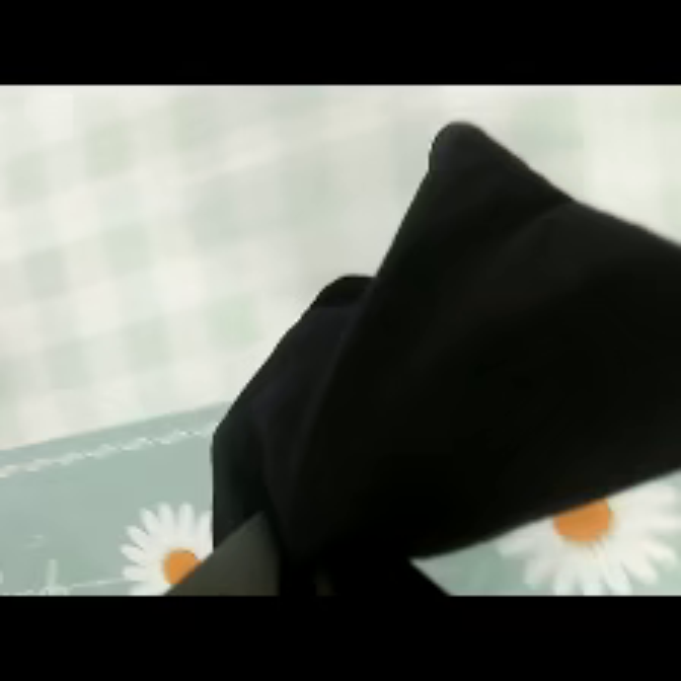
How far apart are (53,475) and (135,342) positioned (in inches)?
6.01

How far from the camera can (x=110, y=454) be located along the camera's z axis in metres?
0.606

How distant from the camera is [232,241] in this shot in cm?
54.4

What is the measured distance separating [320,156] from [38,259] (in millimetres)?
258

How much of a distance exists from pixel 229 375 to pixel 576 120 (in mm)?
307

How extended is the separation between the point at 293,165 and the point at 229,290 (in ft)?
0.351

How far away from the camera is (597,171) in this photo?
0.460 meters

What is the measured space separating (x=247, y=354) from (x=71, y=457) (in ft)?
0.648

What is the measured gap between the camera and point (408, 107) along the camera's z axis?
0.491 m

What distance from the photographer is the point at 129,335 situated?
58.3cm

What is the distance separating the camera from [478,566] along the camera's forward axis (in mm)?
517

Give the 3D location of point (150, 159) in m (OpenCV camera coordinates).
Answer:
(-0.115, -0.173, 0.551)

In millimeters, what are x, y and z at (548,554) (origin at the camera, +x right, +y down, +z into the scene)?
(181, 127, 500)

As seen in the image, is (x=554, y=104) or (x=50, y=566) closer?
(x=554, y=104)

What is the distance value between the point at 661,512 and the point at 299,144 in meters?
0.362

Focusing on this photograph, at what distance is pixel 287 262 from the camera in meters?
0.532

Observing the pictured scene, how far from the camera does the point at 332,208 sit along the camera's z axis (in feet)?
1.691

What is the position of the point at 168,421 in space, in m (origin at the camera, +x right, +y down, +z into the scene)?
(-0.106, 0.036, 0.581)

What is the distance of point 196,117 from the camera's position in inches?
21.01
